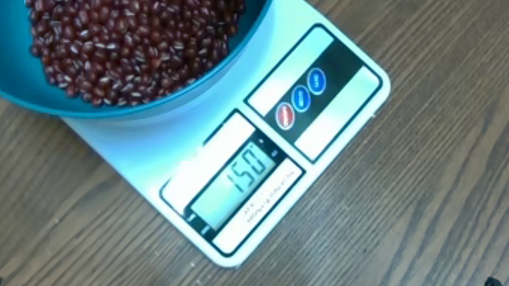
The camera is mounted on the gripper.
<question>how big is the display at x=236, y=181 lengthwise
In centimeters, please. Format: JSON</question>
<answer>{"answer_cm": 5.2}</answer>
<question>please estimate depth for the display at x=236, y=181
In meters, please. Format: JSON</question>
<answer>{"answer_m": 0.282}</answer>
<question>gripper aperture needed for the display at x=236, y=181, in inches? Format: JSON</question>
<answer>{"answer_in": 0.8}</answer>
